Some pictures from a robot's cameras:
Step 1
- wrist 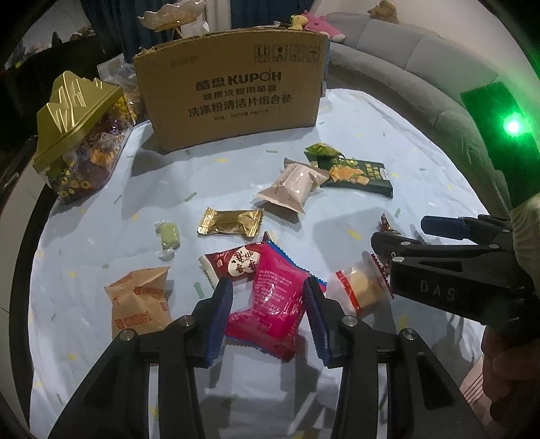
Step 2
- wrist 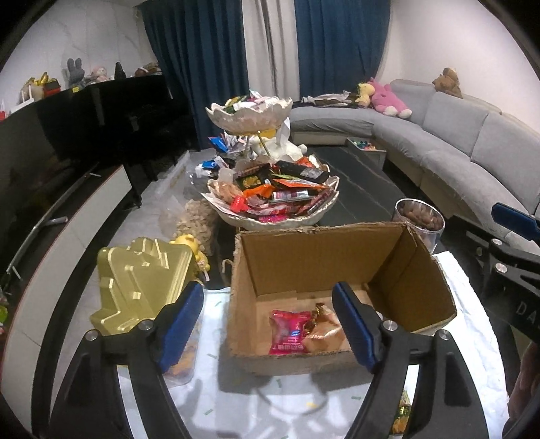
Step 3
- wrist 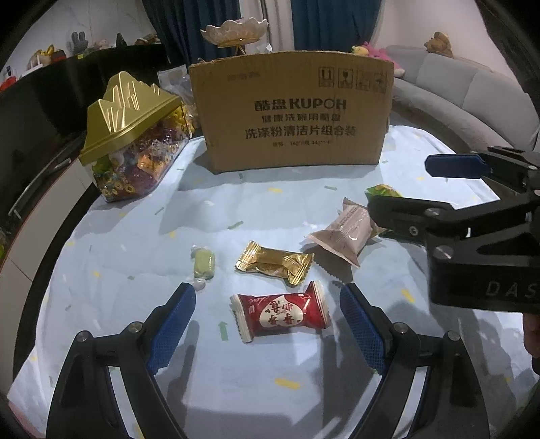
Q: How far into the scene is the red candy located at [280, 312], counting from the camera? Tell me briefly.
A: 0.122 m.
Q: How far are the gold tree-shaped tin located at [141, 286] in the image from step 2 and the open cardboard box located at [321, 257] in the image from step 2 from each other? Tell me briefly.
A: Roughly 0.235 m in a straight line.
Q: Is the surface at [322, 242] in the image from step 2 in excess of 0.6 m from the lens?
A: no
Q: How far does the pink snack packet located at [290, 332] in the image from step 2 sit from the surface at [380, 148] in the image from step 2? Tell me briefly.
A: Roughly 1.675 m.
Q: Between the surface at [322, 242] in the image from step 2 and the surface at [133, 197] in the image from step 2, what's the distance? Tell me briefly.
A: Best guess: 1.618 m.
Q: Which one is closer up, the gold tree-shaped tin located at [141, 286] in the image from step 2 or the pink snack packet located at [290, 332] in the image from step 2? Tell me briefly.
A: The gold tree-shaped tin, by the look of it.
